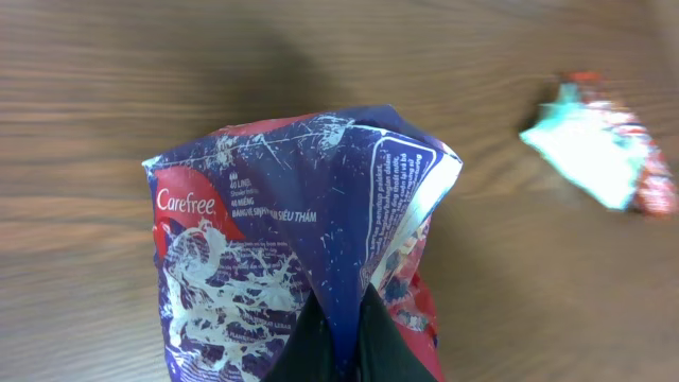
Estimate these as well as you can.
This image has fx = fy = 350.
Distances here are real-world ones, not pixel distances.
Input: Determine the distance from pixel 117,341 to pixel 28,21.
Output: 203 mm.
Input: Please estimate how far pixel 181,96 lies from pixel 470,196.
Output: 244 mm.
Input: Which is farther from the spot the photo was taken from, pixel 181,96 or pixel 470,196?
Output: Pixel 470,196.
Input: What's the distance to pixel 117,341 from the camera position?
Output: 190 mm.
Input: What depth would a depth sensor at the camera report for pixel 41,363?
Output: 177 mm.
